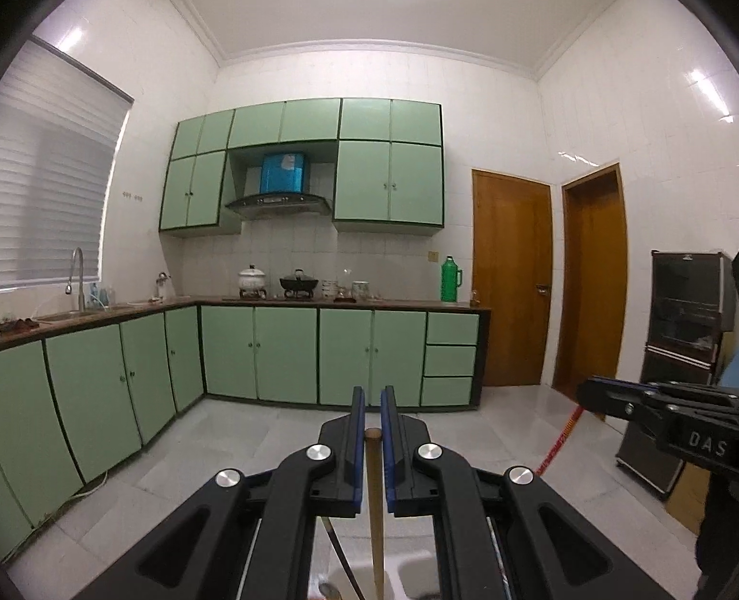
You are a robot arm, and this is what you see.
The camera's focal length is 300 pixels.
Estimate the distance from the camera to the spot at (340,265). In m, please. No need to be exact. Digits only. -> 2.5
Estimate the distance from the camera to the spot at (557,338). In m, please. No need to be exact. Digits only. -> 2.4
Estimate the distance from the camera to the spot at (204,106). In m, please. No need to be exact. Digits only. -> 2.3
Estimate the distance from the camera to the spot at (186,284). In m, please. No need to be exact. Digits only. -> 2.5
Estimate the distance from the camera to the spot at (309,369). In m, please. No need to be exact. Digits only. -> 2.0
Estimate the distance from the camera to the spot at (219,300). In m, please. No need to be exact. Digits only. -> 2.1
